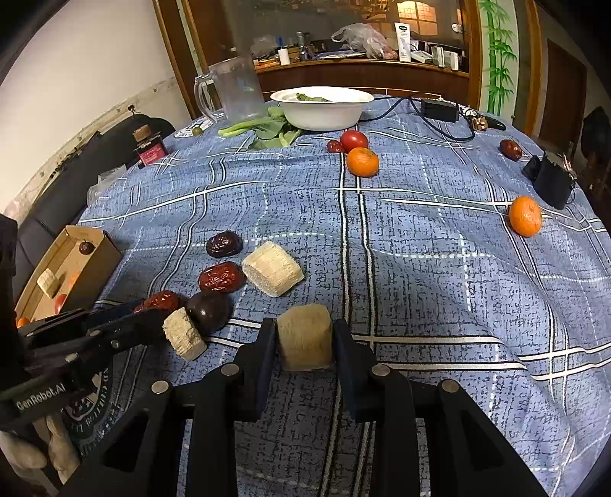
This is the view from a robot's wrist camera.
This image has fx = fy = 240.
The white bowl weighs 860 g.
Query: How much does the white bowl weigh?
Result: 860 g
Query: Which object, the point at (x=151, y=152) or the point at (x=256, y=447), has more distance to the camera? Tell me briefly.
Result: Probably the point at (x=151, y=152).
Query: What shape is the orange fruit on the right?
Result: Round, like a ball
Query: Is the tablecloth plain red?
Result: No, the tablecloth is blue with pale lines.
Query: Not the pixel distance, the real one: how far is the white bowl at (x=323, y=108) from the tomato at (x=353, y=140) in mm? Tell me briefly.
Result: It comes to 70 millimeters.
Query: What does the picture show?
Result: Black robot grippers reach over a table with a blue cloth, where dried red fruits, beige chunks, small orange and red produce, a white bowl and a glass pitcher are spread out.
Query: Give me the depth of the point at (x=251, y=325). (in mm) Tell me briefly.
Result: The camera is 137 millimeters from the point at (x=251, y=325).
